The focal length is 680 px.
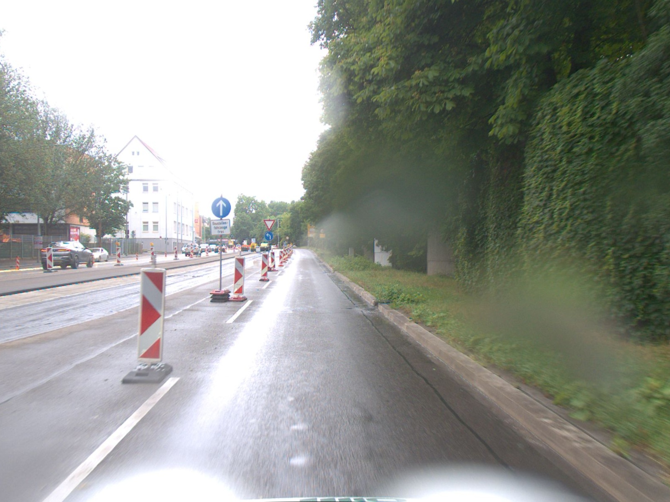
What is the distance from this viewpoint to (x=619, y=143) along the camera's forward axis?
10.2m

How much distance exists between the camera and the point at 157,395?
770cm

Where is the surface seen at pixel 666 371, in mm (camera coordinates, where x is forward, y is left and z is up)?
(6989, -3379, -1175)

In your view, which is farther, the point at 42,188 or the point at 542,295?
the point at 42,188

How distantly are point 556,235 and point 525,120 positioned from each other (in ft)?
11.8

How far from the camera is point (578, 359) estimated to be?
308 inches

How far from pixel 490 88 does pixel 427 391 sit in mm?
10524

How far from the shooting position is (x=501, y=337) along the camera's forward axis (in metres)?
9.68

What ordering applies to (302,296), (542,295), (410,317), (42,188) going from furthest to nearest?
1. (42,188)
2. (302,296)
3. (410,317)
4. (542,295)

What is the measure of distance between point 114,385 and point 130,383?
279mm

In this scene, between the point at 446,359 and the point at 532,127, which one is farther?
the point at 532,127

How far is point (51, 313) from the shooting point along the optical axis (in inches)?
625

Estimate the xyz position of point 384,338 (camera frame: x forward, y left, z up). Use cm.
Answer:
(1220, -89, -150)

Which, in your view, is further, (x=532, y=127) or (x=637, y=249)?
(x=532, y=127)

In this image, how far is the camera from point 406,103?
15018 millimetres

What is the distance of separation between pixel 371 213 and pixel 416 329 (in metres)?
32.4

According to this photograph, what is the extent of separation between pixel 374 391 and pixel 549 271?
5479mm

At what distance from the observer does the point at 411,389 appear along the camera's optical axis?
25.3ft

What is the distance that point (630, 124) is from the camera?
10.1m

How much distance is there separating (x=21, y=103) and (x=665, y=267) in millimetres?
45370

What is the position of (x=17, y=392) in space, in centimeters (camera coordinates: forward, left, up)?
(722, 343, -146)

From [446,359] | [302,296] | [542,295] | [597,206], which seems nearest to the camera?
[446,359]

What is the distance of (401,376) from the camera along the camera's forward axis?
333 inches
